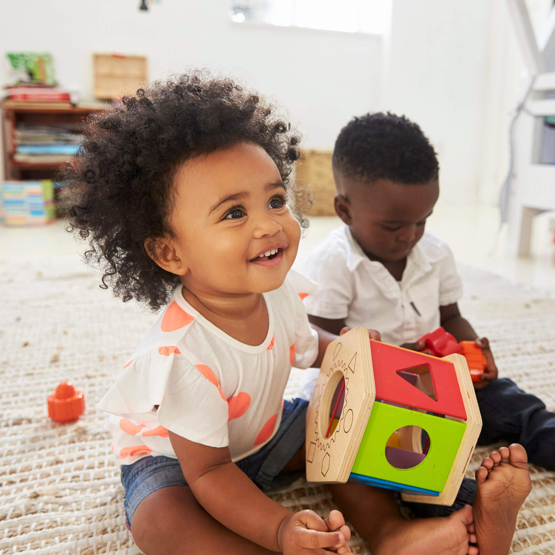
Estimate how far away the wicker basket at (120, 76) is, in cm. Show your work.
Edges: (93, 76), (147, 76)
Real size ≈ 29.6 cm
Size in pixels = 147 − 93 = 54 px
Focal length ≈ 560 px
Distance from the camera = focal length × real size ÷ size in pixels = 560 × 29.6 ÷ 54 = 307.0 cm
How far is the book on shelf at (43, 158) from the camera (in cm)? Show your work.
Edges: (13, 158), (70, 159)
Real size ≈ 29.0 cm
Size in pixels = √((70 − 13)² + (159 − 158)²) = 57 px
Distance from the camera = focal length × real size ÷ size in pixels = 560 × 29.0 ÷ 57 = 284.9 cm
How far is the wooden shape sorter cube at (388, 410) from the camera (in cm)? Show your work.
Edges: (311, 397), (476, 443)
Real size ≈ 17.1 cm
Size in pixels = √((476 − 311)² + (443 − 397)²) = 171 px
Distance from the camera = focal length × real size ÷ size in pixels = 560 × 17.1 ÷ 171 = 56.0 cm
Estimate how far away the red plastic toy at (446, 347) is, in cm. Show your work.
Edges: (425, 334), (484, 369)
Real size ≈ 9.7 cm
Size in pixels = √((484 − 425)² + (369 − 334)²) = 69 px
Distance from the camera = focal length × real size ÷ size in pixels = 560 × 9.7 ÷ 69 = 78.7 cm
